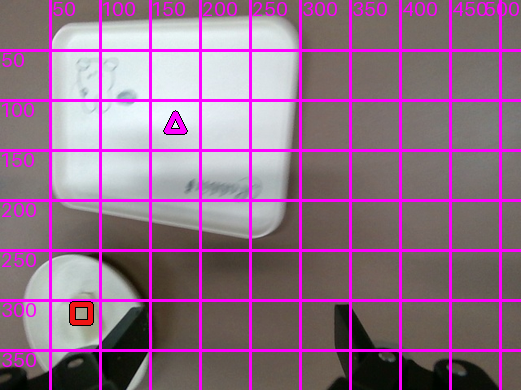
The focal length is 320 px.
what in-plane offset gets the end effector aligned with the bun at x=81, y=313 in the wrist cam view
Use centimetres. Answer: 21.8 cm to the left, then 11.7 cm down
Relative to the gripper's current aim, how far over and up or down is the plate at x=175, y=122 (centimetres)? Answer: 8.3 cm to the left, then 11.9 cm up
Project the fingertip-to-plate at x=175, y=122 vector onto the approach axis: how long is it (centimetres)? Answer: about 19.8 cm
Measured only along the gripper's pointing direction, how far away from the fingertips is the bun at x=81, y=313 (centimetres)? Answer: about 22.4 cm
